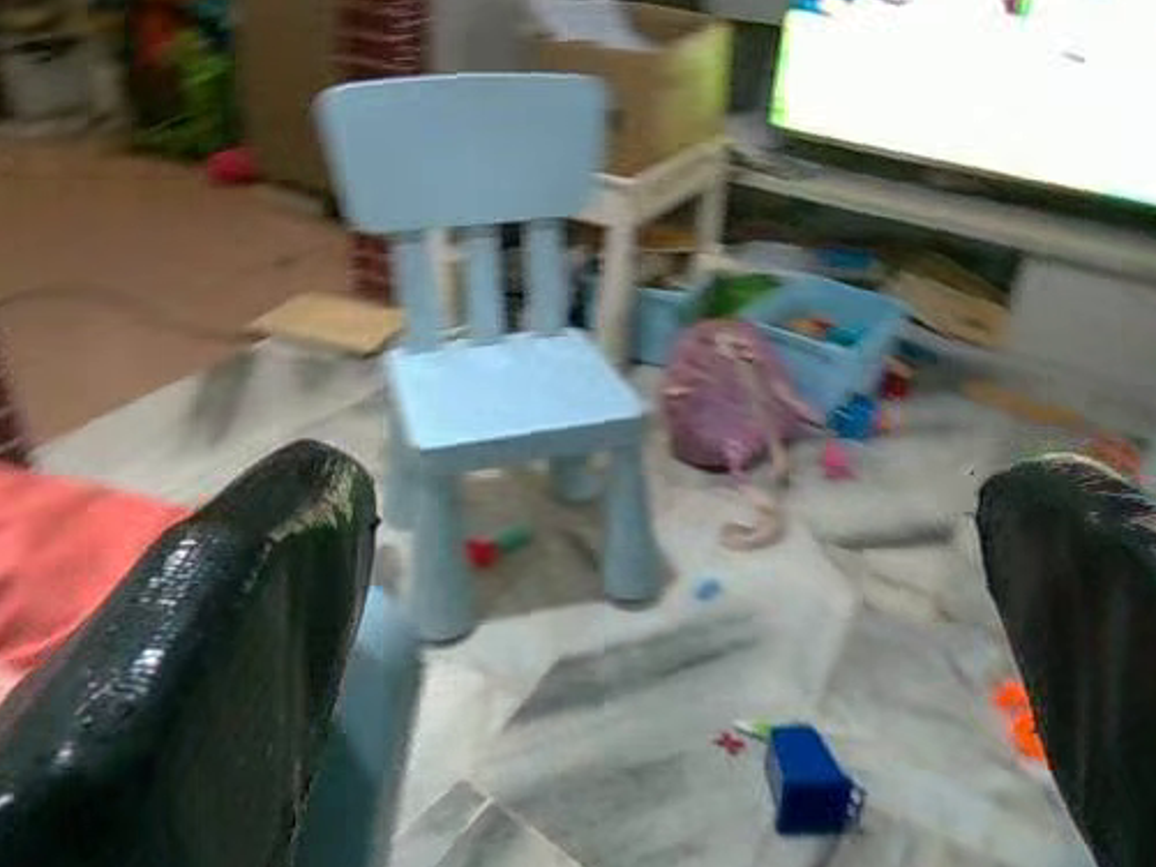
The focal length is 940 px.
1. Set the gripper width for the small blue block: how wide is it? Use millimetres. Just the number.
86
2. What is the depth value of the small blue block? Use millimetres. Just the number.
1007
